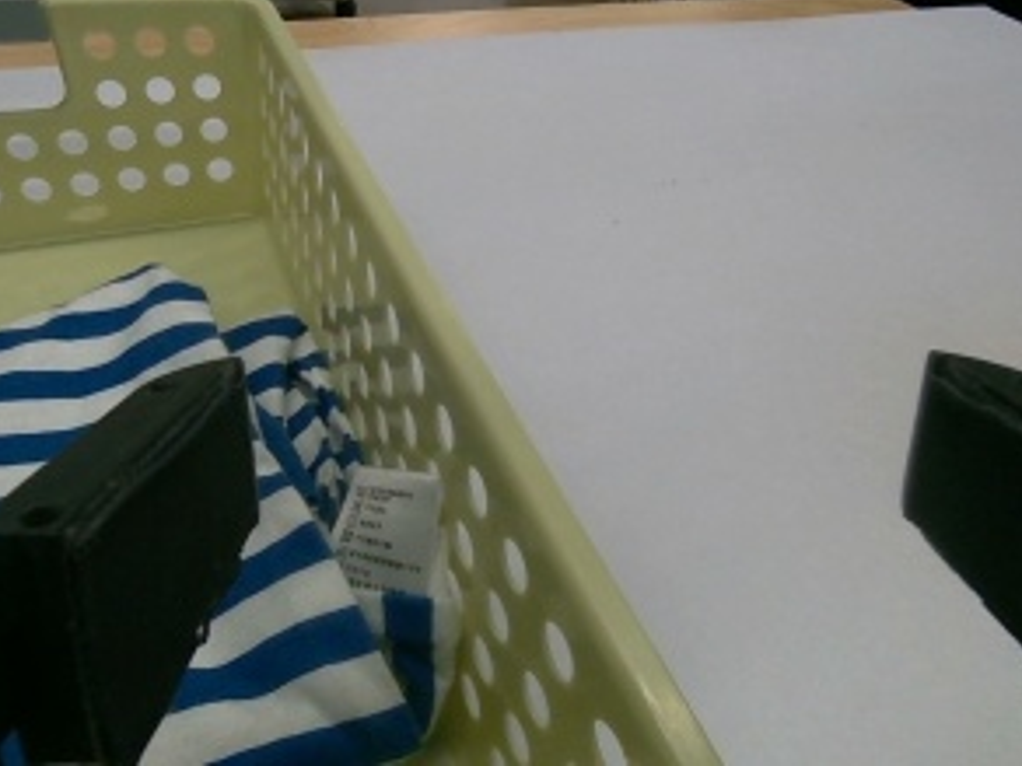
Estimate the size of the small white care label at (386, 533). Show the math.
True size ≈ 2.3 cm
Edges: (379, 590), (394, 472)
Size in the image = √((394 − 379)² + (590 − 472)²) = 119 px
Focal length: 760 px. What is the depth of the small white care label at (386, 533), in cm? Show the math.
Depth = focal length × true size / size in the image = 760 × 2.3 / 119 = 14.7 cm
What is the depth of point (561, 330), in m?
0.27
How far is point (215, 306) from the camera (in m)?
0.25
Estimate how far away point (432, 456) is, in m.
0.15
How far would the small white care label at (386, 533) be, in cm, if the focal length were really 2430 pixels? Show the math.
Depth = focal length × true size / size in the image = 2430 × 2.3 / 119 = 47.0 cm
